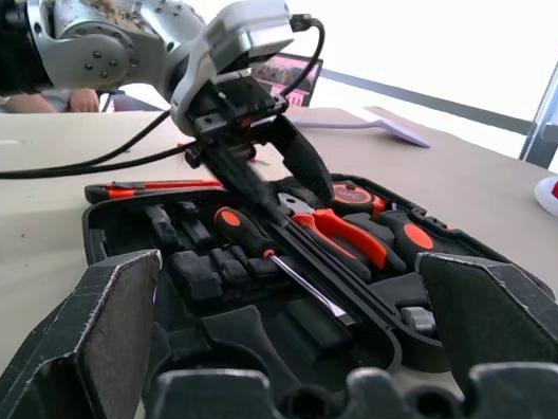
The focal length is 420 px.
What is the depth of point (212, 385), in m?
0.050
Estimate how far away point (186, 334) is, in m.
0.230
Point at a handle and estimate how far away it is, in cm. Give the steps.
Location: (238, 228)
Endpoints: (234, 243), (254, 223)
Size in the image = √((254 - 234)² + (243 - 223)²) = 28 px
Physical size ≈ 2.3 cm
Depth = focal length × physical size / size in the image = 420 × 2.3 / 28 = 34.5 cm
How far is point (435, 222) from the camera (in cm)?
39.2
